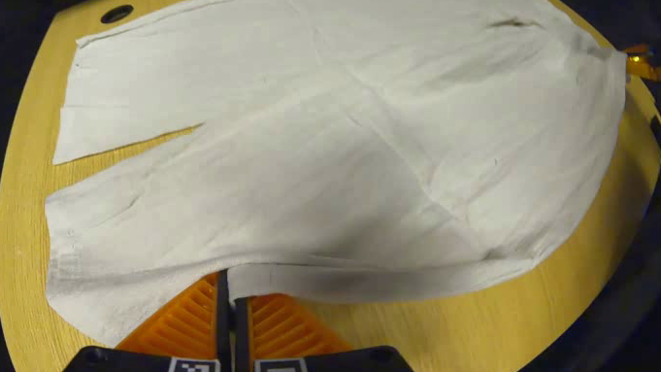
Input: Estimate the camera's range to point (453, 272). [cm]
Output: 16.7 cm
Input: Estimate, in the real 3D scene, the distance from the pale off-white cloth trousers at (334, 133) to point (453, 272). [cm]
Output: 12.8 cm
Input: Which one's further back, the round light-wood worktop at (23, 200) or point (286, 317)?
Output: the round light-wood worktop at (23, 200)
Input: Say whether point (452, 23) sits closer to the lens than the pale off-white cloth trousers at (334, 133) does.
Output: no
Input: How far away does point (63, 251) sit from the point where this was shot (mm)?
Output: 144 mm
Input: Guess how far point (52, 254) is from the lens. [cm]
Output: 14.2 cm
